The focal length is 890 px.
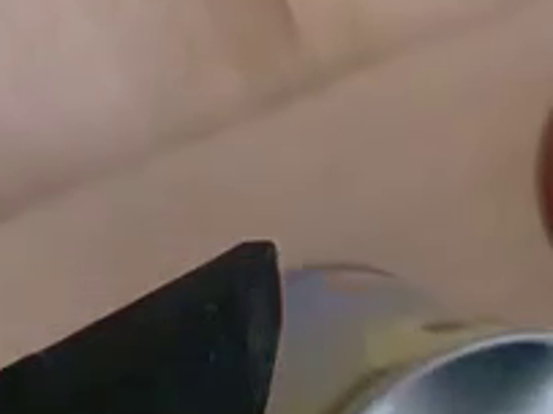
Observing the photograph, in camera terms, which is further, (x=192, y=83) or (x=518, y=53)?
(x=192, y=83)

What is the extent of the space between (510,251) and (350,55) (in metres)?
0.07

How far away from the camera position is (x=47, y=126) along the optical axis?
23.6 cm

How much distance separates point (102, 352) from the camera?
0.08 meters

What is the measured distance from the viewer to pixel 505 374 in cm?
11.4

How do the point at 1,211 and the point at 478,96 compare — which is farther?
the point at 1,211

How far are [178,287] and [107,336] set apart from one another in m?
0.01

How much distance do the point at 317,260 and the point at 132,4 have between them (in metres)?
0.09

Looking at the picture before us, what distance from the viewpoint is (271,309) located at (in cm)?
10.4

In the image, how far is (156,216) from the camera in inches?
7.79

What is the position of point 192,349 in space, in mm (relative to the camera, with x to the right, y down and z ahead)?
(-7, 13, 86)

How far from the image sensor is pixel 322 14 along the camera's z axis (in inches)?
9.74

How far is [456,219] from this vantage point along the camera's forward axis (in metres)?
0.21

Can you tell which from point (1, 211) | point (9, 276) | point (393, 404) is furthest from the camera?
point (1, 211)

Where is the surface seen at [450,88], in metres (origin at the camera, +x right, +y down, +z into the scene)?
(0.042, -0.028, 0.209)

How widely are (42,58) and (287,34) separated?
0.06 meters

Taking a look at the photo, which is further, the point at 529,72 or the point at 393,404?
the point at 529,72

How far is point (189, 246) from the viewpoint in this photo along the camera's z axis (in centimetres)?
19.9

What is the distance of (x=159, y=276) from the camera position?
0.20m

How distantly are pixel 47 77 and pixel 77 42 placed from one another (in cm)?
1.1

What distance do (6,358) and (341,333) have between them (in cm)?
8.2

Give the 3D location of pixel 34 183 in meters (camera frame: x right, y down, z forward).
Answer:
(-0.057, -0.006, 0.236)

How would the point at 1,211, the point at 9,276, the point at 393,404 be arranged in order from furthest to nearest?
1. the point at 1,211
2. the point at 9,276
3. the point at 393,404
